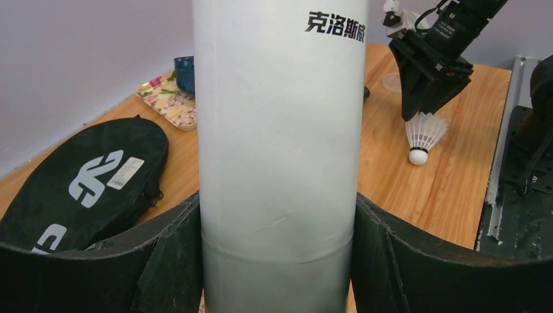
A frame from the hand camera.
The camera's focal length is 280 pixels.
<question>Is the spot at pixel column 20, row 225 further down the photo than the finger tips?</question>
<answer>yes</answer>
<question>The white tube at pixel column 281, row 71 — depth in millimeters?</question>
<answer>80 mm</answer>
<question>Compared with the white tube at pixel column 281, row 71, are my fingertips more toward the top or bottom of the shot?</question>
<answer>bottom</answer>
